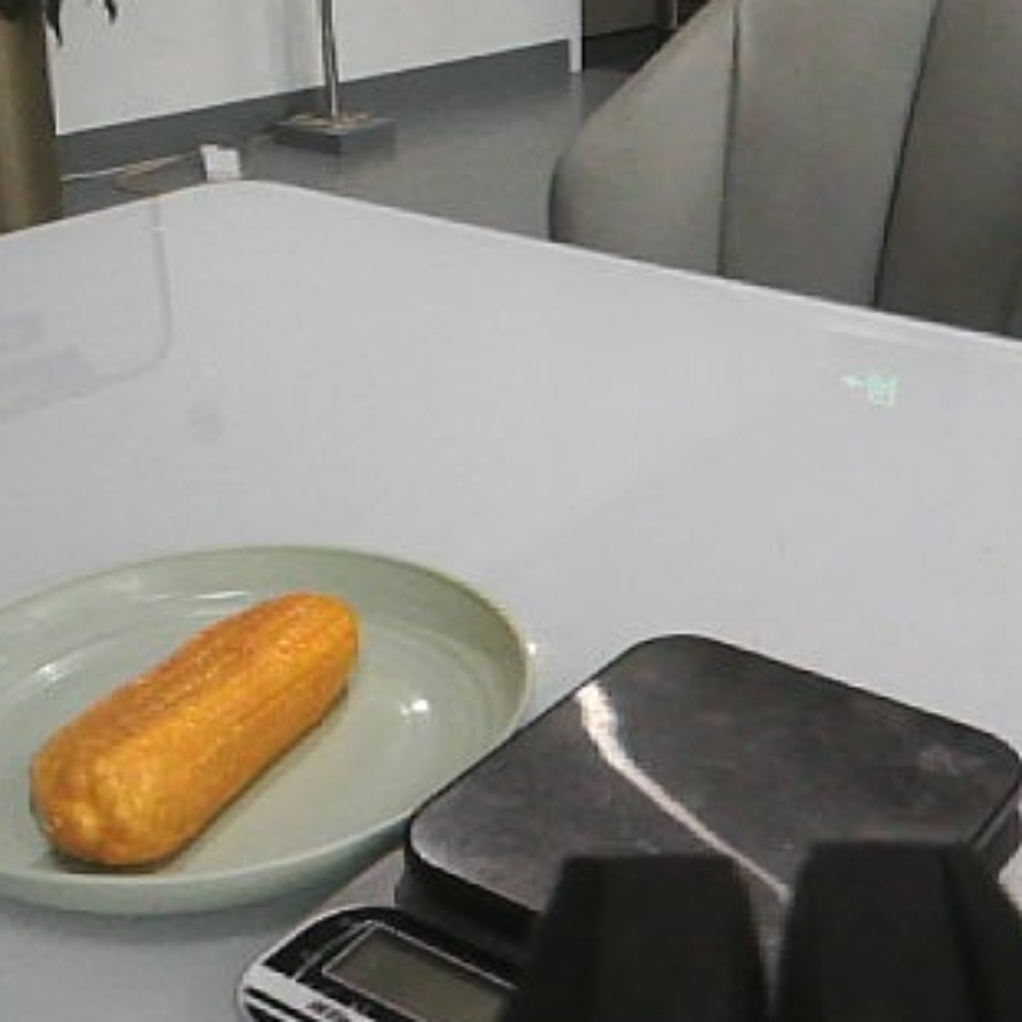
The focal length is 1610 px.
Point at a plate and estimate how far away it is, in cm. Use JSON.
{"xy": [438, 685], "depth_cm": 55.2}
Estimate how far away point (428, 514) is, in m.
0.70
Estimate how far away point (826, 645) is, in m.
0.61
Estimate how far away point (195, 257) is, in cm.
102.1
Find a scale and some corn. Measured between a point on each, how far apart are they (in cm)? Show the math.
Scale: at (701, 747), depth ~ 47.4 cm
Corn: at (146, 764), depth ~ 45.2 cm
Difference across the image ~ 15.4 cm
Depth difference = 47.4 - 45.2 = 2.2 cm
Straight-line distance = sqrt(difference across the image**2 + depth difference**2) = sqrt(15.4**2 + 2.2**2) = 15.6 cm
